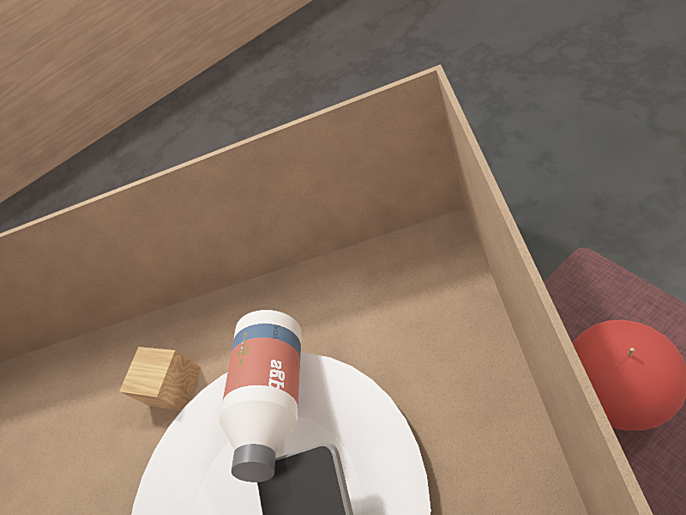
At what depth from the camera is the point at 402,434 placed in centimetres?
38.8

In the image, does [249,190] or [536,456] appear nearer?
[536,456]

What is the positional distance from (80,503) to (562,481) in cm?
41.6

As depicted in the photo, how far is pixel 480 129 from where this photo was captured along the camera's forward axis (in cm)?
55.4

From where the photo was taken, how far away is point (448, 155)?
1.441ft

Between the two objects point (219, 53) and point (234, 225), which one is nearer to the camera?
point (234, 225)

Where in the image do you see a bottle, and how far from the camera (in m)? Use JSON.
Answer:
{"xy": [261, 391], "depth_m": 0.366}

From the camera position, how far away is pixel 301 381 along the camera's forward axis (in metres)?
0.443

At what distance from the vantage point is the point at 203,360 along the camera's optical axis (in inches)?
19.80

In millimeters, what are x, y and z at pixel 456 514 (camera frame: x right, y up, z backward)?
(81, -184, -360)

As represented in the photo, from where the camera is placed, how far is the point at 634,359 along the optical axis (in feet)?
1.038

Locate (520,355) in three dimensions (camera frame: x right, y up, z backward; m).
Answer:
(0.143, -0.079, -0.405)

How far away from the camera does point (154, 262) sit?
494 millimetres

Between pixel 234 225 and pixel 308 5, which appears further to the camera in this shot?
pixel 308 5

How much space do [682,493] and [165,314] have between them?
482 millimetres

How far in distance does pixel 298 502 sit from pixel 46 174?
2.289 ft

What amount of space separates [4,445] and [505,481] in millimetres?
501

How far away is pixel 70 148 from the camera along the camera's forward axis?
0.794m
